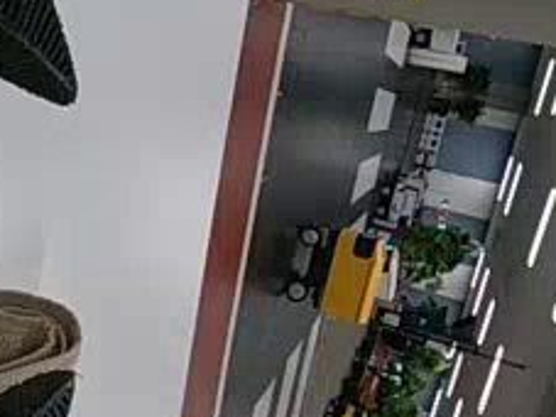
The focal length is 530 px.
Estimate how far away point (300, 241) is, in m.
4.854
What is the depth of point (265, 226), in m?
3.848
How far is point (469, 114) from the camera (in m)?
13.875
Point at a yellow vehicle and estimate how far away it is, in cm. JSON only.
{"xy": [341, 256], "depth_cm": 438.7}
